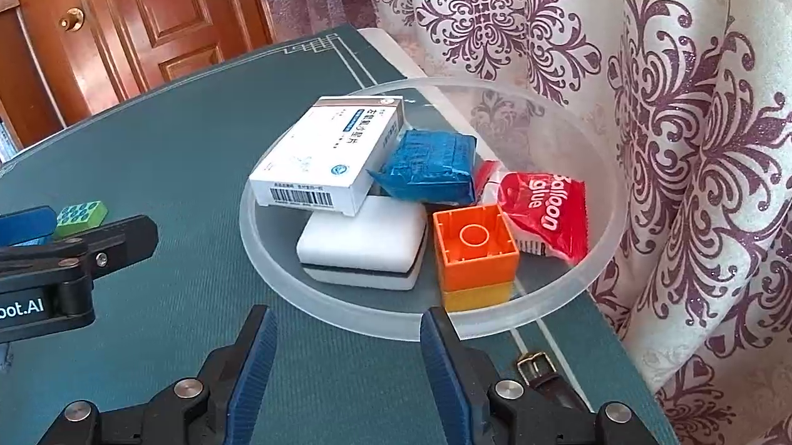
The camera is staying still. Which way should the red balloon-glue packet at x=549, y=208 move so it's centred from side to side in the photo?

left

In the photo, is the white medicine box at x=327, y=158 right or left of the orange building brick at x=474, y=243?

left

Looking at this image, is the blue foil packet at x=424, y=161 narrow enough for a gripper whose fingers open to 1.2 inches? Answer yes or no.

no

Someone wants to drag the blue foil packet at x=424, y=161 to the red balloon-glue packet at x=549, y=208. Do they drag it right or left in the picture?

right

In the frame, which way do you look from the white medicine box at x=327, y=158 to find the orange building brick at x=474, y=243: down or up?

down

The red balloon-glue packet at x=549, y=208 is fixed in place; which horizontal direction should the white sponge block at x=361, y=243 be shifted to reach it?

right

